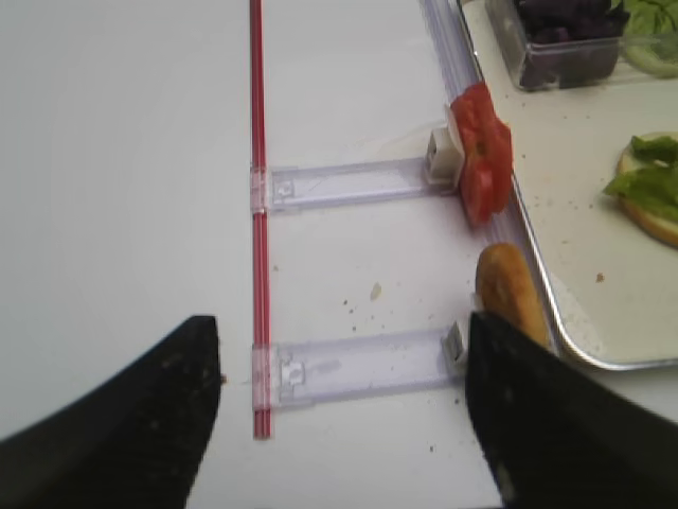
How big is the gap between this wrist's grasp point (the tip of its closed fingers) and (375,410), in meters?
0.213

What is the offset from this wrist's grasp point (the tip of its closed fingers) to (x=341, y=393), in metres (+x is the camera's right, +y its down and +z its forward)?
(0.000, 0.073, 0.201)

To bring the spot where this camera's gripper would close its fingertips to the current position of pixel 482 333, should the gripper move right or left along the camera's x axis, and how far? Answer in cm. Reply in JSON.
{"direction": "right", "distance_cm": 2.8}

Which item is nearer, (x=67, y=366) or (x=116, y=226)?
(x=67, y=366)

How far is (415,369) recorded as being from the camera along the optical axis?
1.075 ft

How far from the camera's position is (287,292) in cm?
35.5

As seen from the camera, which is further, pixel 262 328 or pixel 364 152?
pixel 364 152

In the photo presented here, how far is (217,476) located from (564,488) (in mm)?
270

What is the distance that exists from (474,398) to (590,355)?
252 mm

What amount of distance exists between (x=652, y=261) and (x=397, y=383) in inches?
7.66

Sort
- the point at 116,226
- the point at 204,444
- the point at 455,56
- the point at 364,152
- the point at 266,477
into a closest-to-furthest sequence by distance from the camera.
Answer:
1. the point at 204,444
2. the point at 266,477
3. the point at 116,226
4. the point at 364,152
5. the point at 455,56

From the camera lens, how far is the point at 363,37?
0.478 meters

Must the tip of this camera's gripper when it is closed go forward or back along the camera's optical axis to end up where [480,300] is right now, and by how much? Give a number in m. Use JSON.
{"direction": "forward", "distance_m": 0.175}

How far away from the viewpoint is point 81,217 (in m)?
0.388

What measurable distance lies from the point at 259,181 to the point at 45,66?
0.784 feet

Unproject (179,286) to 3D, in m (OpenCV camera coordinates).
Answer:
(-0.111, 0.039, 0.359)

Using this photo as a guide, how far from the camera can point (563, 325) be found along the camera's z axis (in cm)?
32.5

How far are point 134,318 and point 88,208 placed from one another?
0.101 meters

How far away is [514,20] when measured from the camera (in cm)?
43.6

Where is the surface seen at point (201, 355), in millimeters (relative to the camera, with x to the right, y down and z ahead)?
(-28, 26, 106)

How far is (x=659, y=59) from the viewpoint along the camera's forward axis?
1.398 ft

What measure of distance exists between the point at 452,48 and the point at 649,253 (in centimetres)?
23.7

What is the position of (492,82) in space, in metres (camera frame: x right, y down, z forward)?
(0.129, -0.126, 0.445)

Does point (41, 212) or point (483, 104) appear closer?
point (483, 104)

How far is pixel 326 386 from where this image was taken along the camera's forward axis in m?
0.324

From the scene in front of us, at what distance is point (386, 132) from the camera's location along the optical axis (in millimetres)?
422

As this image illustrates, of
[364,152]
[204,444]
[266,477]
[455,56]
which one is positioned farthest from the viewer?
[455,56]
